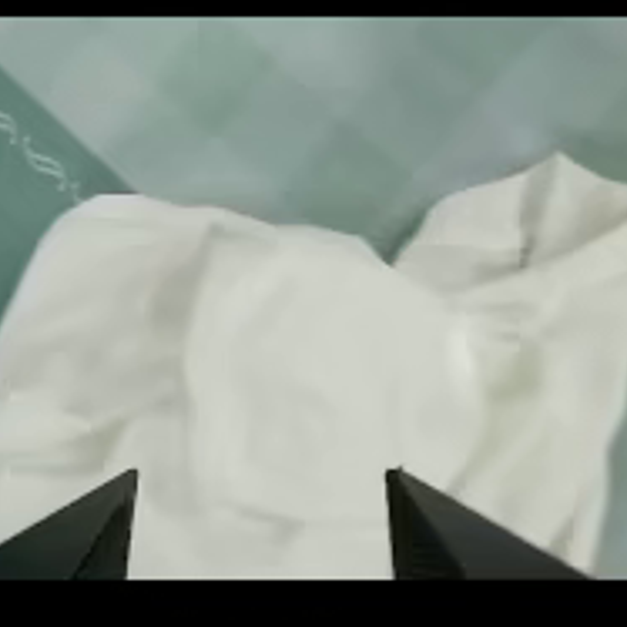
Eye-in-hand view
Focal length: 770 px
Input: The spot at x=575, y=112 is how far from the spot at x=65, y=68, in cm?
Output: 21.2cm
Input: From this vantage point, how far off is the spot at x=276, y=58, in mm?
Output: 312mm
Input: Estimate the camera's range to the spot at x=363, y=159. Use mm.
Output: 304mm
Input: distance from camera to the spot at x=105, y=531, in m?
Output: 0.158m
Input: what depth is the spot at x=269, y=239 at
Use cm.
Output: 30.3cm
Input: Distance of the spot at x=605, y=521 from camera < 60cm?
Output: Yes
